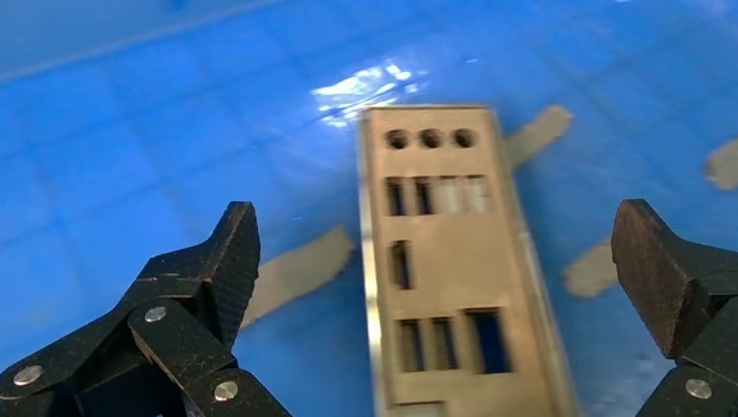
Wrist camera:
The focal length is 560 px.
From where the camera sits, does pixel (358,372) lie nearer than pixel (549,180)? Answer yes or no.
Yes.
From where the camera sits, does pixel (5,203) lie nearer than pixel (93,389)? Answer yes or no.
No.
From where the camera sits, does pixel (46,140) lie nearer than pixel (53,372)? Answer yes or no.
No.
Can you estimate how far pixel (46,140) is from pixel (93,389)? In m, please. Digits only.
0.158
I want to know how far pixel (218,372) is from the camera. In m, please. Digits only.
0.094
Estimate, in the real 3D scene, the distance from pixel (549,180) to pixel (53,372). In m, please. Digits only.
0.194
